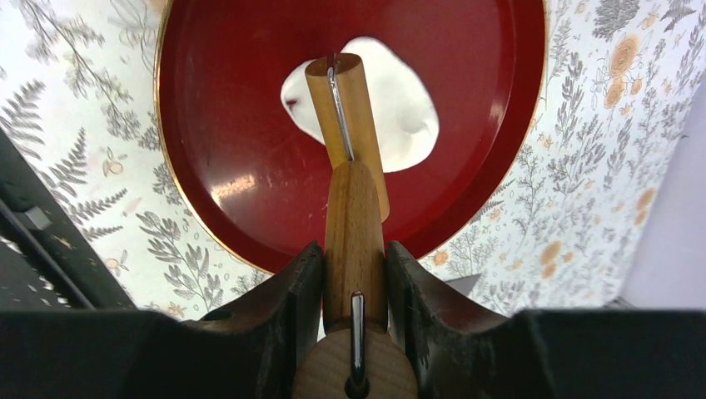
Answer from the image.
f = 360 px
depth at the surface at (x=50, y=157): 8 in
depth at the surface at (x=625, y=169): 20 in
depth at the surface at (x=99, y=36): 8 in
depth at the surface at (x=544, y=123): 15 in
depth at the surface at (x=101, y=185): 9 in
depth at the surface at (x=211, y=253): 11 in
